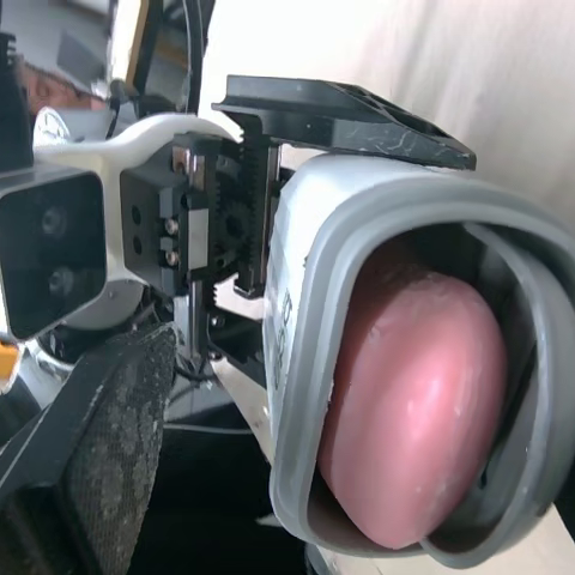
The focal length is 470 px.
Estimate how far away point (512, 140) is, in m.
0.17
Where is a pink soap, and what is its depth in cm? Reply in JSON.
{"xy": [417, 401], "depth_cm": 6.0}
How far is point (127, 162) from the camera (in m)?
0.16
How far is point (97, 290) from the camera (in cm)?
14.6
